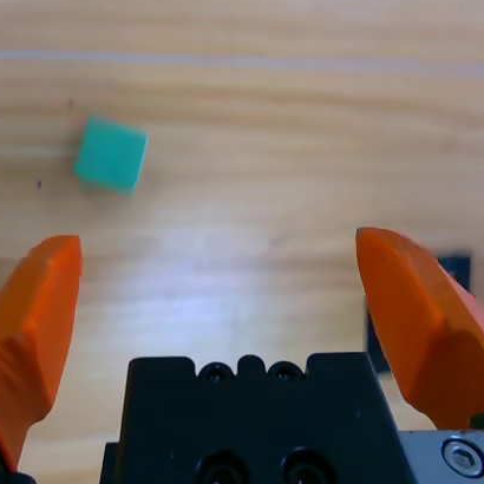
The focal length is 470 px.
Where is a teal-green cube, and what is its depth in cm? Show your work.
Pixel: (112, 151)
Opposite edges: (82, 146), (142, 163)
Size in the image = √((142 - 82)² + (163 - 146)²) = 62 px
True size ≈ 4.0 cm
Distance = focal length × true size / size in the image = 470 × 4.0 / 62 = 30.3 cm
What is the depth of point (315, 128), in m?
0.369
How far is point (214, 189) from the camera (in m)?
0.356
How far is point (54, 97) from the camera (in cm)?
33.1
